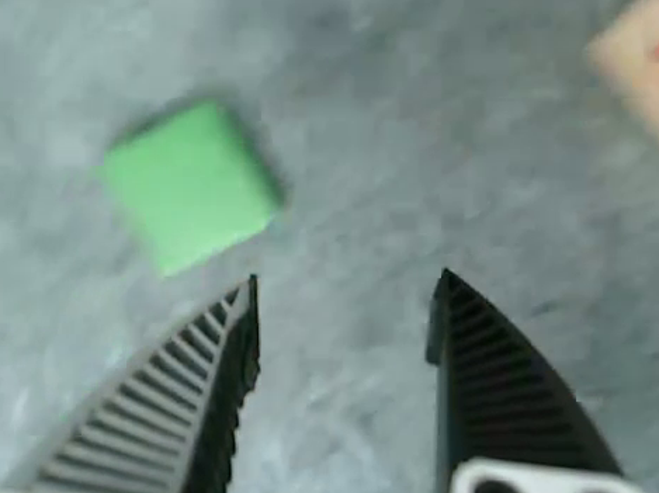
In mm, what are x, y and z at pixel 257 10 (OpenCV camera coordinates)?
(-16, -53, 140)

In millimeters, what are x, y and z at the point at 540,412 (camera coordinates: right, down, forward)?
(29, 23, 91)

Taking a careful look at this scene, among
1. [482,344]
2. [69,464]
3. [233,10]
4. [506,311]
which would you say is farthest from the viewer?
[506,311]

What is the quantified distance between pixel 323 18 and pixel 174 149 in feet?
0.148

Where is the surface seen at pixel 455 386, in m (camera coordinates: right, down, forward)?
(0.019, 0.021, 0.096)

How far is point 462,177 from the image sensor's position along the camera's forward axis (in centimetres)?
15.8

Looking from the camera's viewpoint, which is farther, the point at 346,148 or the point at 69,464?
the point at 346,148

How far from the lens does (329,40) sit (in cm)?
14.3

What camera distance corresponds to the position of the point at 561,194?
160 mm

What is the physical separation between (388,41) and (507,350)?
7.6 cm

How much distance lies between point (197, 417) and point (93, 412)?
15 millimetres

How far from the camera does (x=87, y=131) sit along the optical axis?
5.86 inches

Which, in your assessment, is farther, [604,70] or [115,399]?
[604,70]

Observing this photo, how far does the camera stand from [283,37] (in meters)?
0.142

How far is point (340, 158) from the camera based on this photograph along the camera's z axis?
0.155 meters

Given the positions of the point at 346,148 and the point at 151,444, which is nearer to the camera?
the point at 151,444

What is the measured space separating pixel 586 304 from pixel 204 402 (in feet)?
0.387

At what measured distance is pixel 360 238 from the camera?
0.164m

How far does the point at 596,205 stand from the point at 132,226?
0.116m

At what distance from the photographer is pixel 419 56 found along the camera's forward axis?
0.478 ft

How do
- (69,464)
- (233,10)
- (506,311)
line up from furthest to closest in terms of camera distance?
(506,311) → (233,10) → (69,464)

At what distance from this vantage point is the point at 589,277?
0.170 metres

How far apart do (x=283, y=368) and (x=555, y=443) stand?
10.3 centimetres
